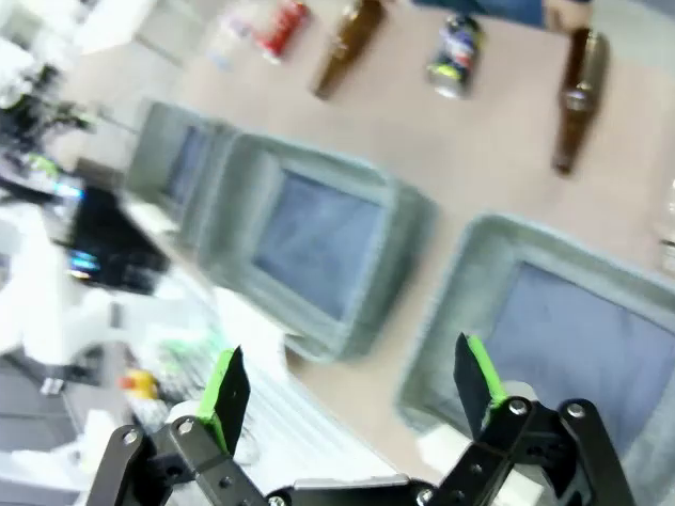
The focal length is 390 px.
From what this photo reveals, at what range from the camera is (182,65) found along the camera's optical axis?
2283 millimetres

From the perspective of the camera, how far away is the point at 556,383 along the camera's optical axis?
340 millimetres

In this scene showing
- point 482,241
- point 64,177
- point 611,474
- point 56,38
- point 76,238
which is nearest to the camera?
point 611,474

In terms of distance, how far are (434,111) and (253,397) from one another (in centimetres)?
61.5

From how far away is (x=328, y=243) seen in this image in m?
0.537

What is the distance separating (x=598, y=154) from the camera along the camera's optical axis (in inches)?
14.36

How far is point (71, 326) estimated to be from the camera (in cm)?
64.9

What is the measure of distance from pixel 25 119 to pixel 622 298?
794 millimetres

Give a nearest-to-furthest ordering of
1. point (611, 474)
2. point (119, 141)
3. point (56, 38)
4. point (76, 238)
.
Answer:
point (611, 474), point (76, 238), point (119, 141), point (56, 38)

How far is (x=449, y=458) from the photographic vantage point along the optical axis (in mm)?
313

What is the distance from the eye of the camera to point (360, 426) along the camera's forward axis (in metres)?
0.460

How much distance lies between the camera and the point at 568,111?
35.8 cm

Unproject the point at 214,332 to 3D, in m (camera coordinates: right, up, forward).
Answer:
(-0.278, -0.178, 0.838)

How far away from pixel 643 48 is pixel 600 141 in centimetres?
130.0

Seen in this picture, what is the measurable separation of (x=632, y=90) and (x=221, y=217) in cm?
59.4

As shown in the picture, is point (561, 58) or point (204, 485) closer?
point (204, 485)

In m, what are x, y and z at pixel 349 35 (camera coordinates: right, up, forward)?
(0.019, 0.336, 0.541)

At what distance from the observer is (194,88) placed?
845 millimetres

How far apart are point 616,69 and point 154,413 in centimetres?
119.9

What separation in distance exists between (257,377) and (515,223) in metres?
0.589

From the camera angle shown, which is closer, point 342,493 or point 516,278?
point 342,493

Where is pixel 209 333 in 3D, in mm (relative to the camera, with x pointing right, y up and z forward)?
(-290, -183, 844)

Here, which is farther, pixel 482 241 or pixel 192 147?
pixel 192 147
